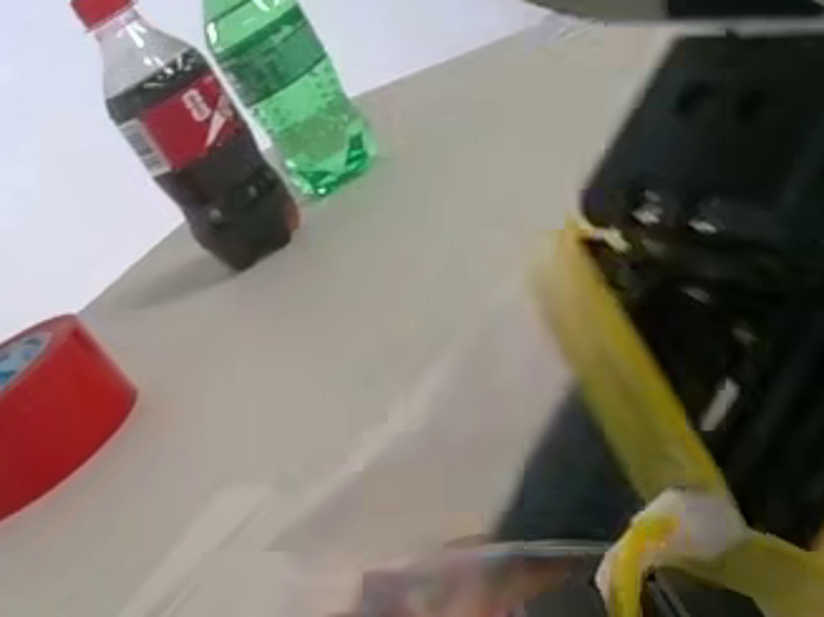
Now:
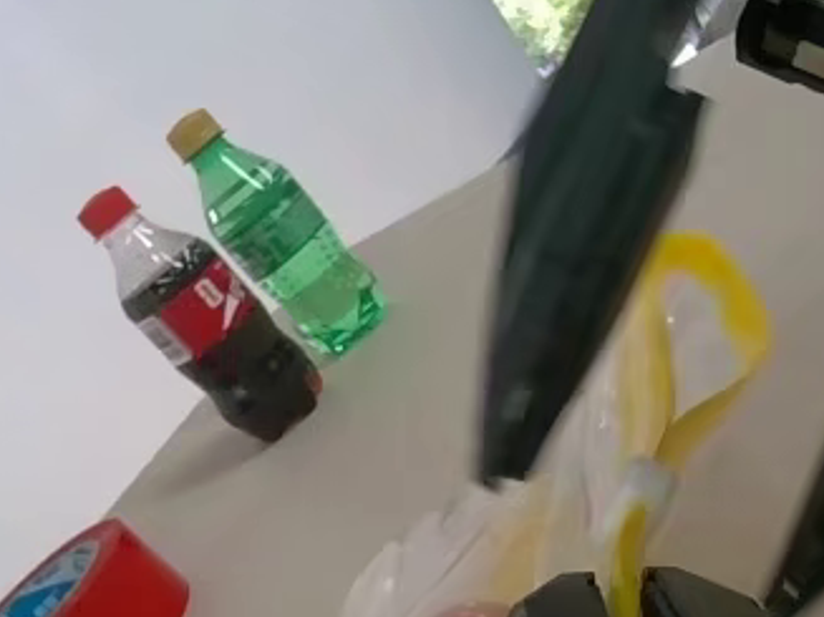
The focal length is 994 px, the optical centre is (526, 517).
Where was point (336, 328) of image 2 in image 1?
[322, 169]
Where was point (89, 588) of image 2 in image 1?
[31, 378]
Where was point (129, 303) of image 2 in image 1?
[114, 102]
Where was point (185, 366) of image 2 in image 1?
[162, 177]
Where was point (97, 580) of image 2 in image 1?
[40, 372]
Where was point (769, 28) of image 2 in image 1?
moved
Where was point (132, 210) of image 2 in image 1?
[128, 5]
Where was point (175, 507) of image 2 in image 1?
[139, 318]
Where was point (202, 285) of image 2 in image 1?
[190, 96]
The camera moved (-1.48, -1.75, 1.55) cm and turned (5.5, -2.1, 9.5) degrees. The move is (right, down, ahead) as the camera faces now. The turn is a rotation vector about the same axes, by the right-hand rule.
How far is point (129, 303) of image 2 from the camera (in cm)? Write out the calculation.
In image 1: (114, 102)
Lens distortion: too large to triangulate
Depth by eye ≈ 53.0 cm
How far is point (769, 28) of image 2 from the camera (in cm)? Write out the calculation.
In image 1: it moved, so can't triangulate
Depth by eye ≈ 14.3 cm
